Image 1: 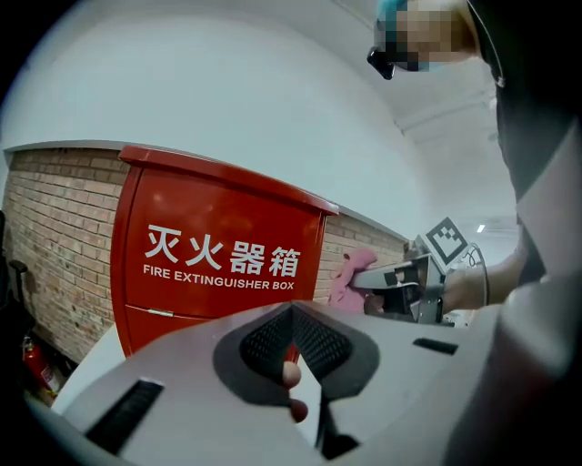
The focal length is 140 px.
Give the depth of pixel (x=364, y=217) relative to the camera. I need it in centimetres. It's about 81.6 cm away.
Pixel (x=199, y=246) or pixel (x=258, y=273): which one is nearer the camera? It's pixel (x=199, y=246).
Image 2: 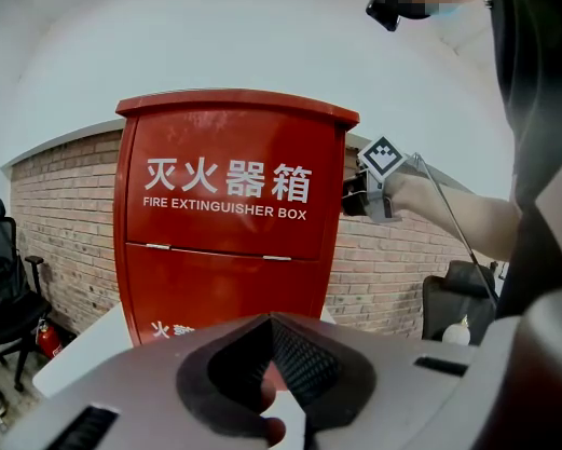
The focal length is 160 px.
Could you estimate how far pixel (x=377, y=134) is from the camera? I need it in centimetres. Roughly 52.2 cm.
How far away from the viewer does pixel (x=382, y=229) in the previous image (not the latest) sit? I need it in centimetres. Looks like 101.0 cm.
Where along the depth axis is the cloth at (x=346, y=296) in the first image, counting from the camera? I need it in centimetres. The depth is 20.4 cm.
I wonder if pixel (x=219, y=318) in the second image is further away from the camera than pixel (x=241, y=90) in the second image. Yes
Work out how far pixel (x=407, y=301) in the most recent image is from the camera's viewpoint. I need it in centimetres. About 82.7 cm.
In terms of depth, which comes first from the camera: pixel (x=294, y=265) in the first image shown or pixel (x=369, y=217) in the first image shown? It looks like pixel (x=294, y=265) in the first image shown is nearer.
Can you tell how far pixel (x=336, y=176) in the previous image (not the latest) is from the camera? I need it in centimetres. About 65.1 cm.
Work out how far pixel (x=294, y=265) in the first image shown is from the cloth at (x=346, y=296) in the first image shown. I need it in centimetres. About 10.0 cm apart.
